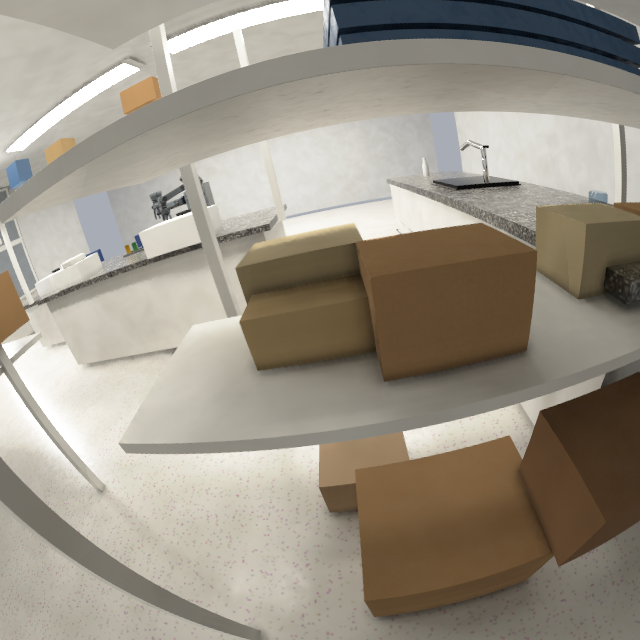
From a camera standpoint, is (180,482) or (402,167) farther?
(402,167)

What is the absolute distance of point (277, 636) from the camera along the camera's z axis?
70.8cm

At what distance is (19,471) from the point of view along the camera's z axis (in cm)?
151.6

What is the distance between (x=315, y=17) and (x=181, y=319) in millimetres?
3946

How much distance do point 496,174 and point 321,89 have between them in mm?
5843

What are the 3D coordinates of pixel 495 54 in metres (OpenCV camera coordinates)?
(0.214, -0.323, 0.249)

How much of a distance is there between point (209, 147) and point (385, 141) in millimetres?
8495

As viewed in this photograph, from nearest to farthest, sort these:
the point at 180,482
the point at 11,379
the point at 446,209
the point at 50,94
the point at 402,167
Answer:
the point at 11,379, the point at 180,482, the point at 446,209, the point at 50,94, the point at 402,167

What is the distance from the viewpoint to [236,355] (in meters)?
0.816

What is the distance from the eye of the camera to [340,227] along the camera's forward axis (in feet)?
2.985

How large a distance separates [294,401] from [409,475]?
0.549m

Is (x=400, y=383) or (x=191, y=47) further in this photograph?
(x=191, y=47)

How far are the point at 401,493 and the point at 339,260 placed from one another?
2.313ft

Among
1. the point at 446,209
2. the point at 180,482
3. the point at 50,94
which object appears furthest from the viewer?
the point at 50,94

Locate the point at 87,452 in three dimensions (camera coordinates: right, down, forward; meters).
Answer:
(-1.641, 0.935, 1.691)

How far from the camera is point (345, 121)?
0.726m

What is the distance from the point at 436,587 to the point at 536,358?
2.000 ft

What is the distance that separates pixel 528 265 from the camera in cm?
48.6

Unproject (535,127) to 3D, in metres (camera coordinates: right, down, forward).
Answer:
(2.985, -2.666, 3.125)

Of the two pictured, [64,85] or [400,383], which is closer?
[400,383]

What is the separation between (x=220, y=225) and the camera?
7.946ft

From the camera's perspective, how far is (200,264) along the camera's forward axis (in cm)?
234.9

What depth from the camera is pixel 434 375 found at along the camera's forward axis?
23.16 inches
